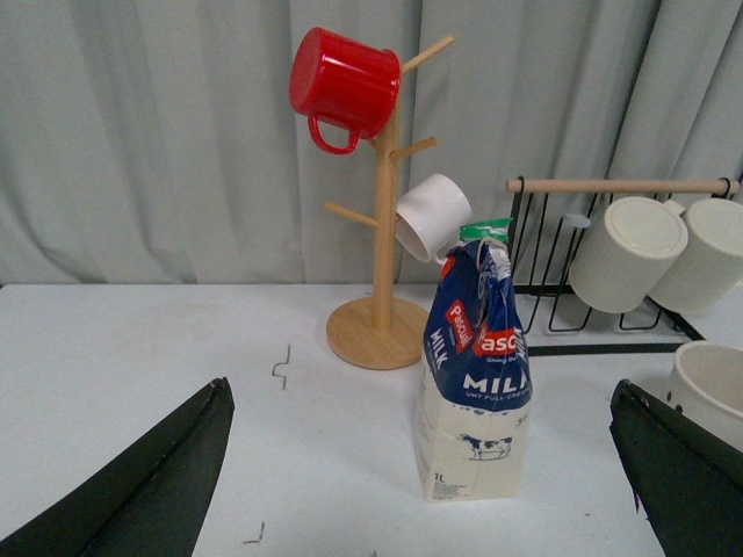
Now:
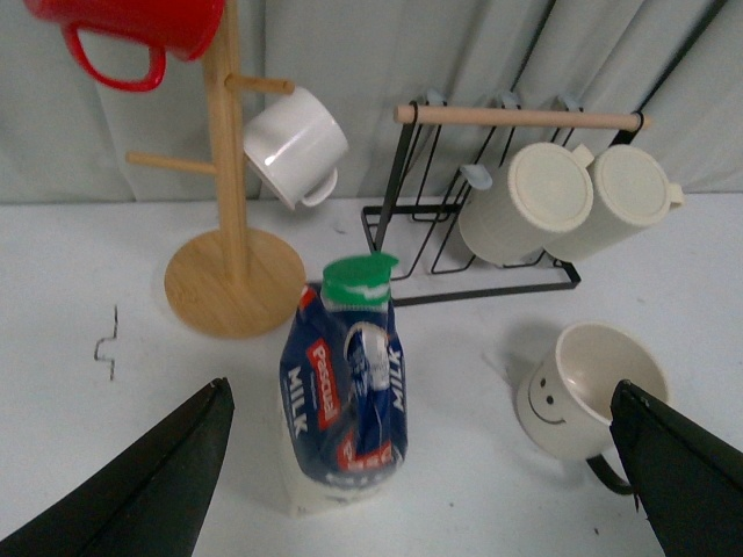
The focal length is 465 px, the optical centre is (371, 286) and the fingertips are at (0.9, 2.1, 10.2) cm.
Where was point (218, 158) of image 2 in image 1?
[380, 214]
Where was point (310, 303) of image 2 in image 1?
[448, 273]
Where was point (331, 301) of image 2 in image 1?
[465, 238]
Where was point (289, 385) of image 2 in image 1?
[432, 342]
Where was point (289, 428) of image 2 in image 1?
[431, 369]
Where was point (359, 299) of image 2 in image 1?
[486, 233]
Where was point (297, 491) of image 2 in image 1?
[436, 448]
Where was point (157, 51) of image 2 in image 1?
[354, 132]
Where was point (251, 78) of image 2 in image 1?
[407, 147]
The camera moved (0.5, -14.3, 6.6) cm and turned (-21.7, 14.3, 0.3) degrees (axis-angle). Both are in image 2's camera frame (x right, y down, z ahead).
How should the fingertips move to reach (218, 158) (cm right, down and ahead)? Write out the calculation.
Same point in image 1: (380, 214)
Lens distortion: small
With the camera's turn undone = (380, 214) rotated by (21.7, -14.3, -0.3) degrees = (252, 6)
Parallax in y = 6 - 158 = -152 px
Pixels from centre = 6 - 286 = -280 px
Depth = (focal length × move down - pixels from centre × move ahead) / parallax = (465 × (-14.3) - (-280) × 6.6) / (-152) = (-6649.5 - (-1848)) / (-152) = -4801.5 / (-152) = 31.6 cm
Right of the camera = (x - centre x) × depth / focal length = (218 - 371) × 31.6 / 465 = -10.4 cm
Down from the camera = (y - centre y) × depth / focal length = (158 - 286) × 31.6 / 465 = -8.7 cm
Offset = (right, down, depth) - fingertips = (-10.4, -8.7, 31.6) - (0.9, 2.1, 10.2) = (-11.3, -10.8, 21.4) cm
Between the fingers? no
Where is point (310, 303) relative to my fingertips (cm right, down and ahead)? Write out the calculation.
Same point in image 1: (448, 273)
Lens distortion: small
With the camera's turn undone = (448, 273) rotated by (21.7, -14.3, -0.3) degrees = (331, 86)
Parallax in y = 86 - 303 = -217 px
Pixels from centre = 86 - 286 = -200 px
Depth = (focal length × move down - pixels from centre × move ahead) / parallax = (465 × (-14.3) - (-200) × 6.6) / (-217) = (-6649.5 - (-1320)) / (-217) = -5329.5 / (-217) = 24.6 cm
Right of the camera = (x - centre x) × depth / focal length = (310 - 371) × 24.6 / 465 = -3.2 cm
Down from the camera = (y - centre y) × depth / focal length = (303 - 286) × 24.6 / 465 = 0.9 cm
Offset = (right, down, depth) - fingertips = (-3.2, 0.9, 24.6) - (0.9, 2.1, 10.2) = (-4.1, -1.2, 14.4) cm
Between the fingers? no
